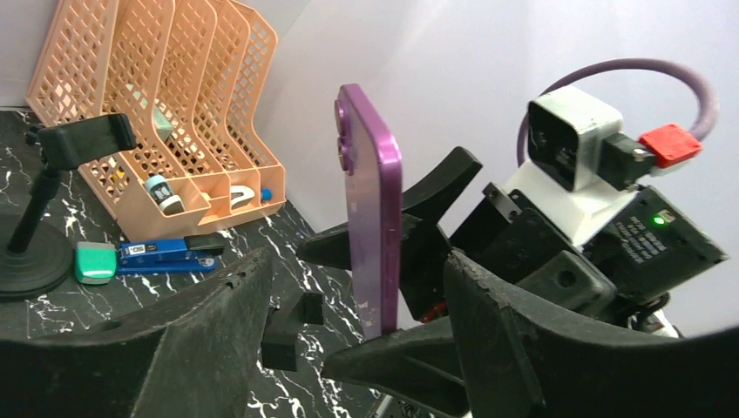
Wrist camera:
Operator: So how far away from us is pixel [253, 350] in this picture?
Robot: About 126 millimeters.
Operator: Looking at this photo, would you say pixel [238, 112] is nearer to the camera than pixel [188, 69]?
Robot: nope
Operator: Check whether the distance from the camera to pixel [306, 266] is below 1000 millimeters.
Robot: yep
